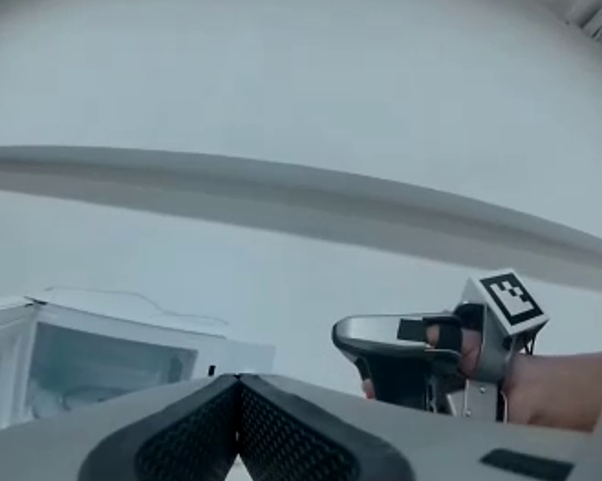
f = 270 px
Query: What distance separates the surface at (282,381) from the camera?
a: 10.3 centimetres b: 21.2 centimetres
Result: a
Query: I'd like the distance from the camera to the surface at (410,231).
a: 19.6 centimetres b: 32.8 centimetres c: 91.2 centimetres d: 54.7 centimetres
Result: c
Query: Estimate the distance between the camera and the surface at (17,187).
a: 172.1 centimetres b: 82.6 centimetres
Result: b
